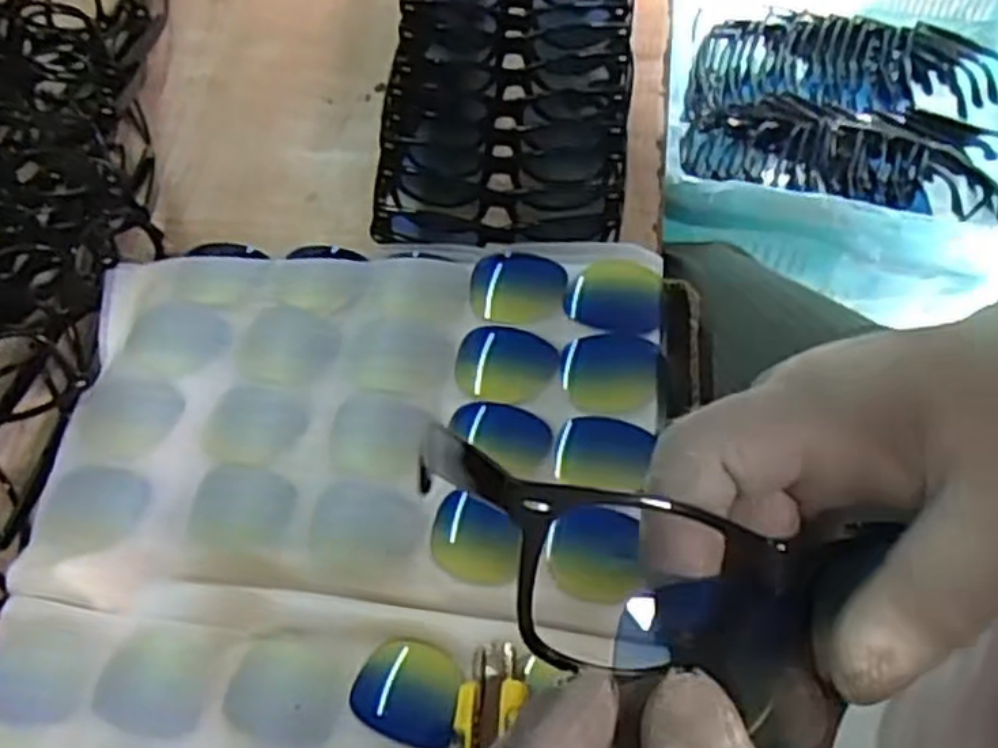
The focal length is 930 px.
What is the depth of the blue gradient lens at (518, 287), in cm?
50.1
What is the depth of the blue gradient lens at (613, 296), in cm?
48.8
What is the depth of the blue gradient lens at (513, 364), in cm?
48.3
